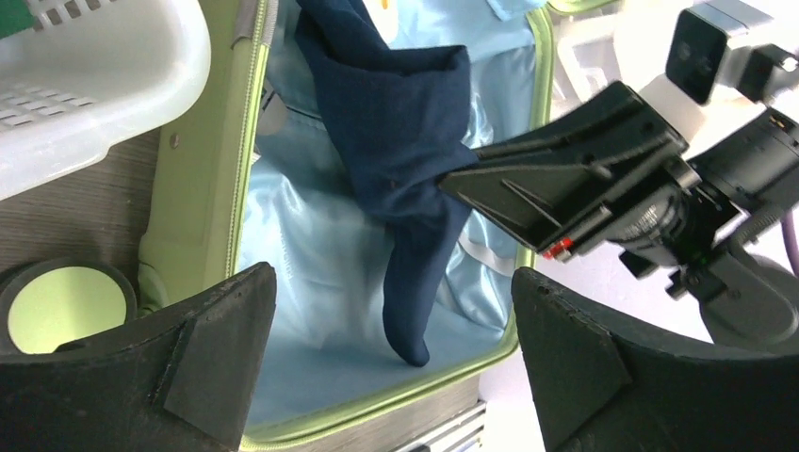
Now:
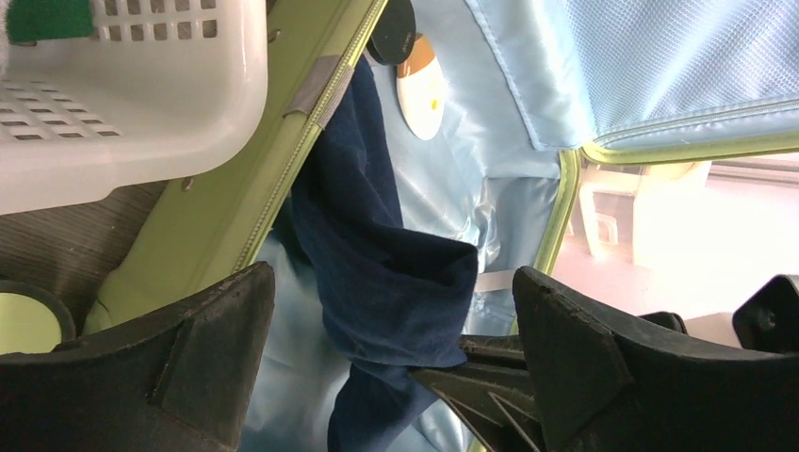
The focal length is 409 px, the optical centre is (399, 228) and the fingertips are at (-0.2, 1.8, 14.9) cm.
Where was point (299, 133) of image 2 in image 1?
[248, 56]
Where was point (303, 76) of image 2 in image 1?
[237, 3]
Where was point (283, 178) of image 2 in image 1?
[248, 101]
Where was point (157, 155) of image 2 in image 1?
[134, 110]
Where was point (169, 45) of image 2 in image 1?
[105, 11]
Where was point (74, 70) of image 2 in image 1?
[35, 62]
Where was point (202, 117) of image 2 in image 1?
[158, 66]
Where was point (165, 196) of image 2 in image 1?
[160, 160]
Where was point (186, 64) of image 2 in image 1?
[127, 22]
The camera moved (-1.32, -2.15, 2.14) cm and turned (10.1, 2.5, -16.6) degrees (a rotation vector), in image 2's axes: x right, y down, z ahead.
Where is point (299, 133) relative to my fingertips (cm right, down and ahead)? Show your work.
Same point in image 1: (248, 56)
Lens distortion: small
Without the rotation = (248, 56) rotated by (-10.1, -2.5, 16.6) degrees = (281, 97)
Parallax in y = 97 − 133 = -36 px
Pixels from centre = 97 − 228 = -131 px
Depth = (focal length × move down − pixels from centre × move ahead) / parallax = (409 × (-2.15) − (-131) × 2.14) / (-36) = (-879.35 − (-280.34)) / (-36) = -599.01 / (-36) = 16.6 cm
Right of the camera = (x − centre x) × depth / focal length = (299 − 399) × 16.6 / 409 = -4.1 cm
Down from the camera = (y − centre y) × depth / focal length = (133 − 228) × 16.6 / 409 = -3.9 cm
Offset = (right, down, depth) − fingertips = (-4.1, -3.9, 16.6) − (-0.2, 1.8, 14.9) = (-3.9, -5.7, 1.7) cm
Would the fingertips close on that exact spot? no
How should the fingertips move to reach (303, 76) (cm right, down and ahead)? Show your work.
Same point in image 1: (237, 3)
Lens distortion: small, but there's too little parallax to triangulate reliably
Depth by eye ≈ 17.7 cm
Right of the camera = (x − centre x) × depth / focal length = (303 − 399) × 17.7 / 409 = -4.2 cm
Down from the camera = (y − centre y) × depth / focal length = (76 − 228) × 17.7 / 409 = -6.6 cm
Offset = (right, down, depth) − fingertips = (-4.2, -6.6, 17.7) − (-0.2, 1.8, 14.9) = (-4.0, -8.4, 2.8) cm
Would the fingertips close on that exact spot? no
